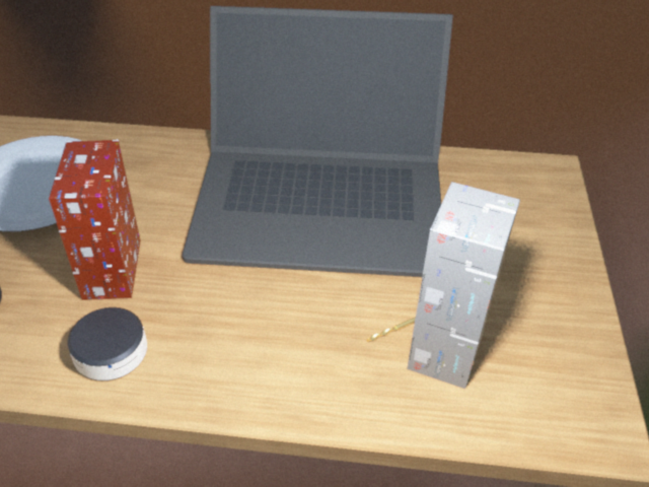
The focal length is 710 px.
How far does the surface at [57, 462] lie from the point of view of this shot? Use metres. Round it.
About 1.40 m

How far does the box at [459, 281] lie from the point of view of this shot? Use metres. Round it.
About 0.69 m

How far does the surface at [508, 106] lie from the point of view of this shot? Use metres. Round it.
About 2.33 m

How far does the laptop at [322, 140] lie from the point of view of this shot? Use metres. Round it.
About 1.07 m

How far does the surface at [161, 105] lie from the point of view of this shot? Use metres. Round it.
About 2.31 m

How far does the can at [107, 343] lie from the point of view of this shot? Use metres. Round it.
About 0.79 m

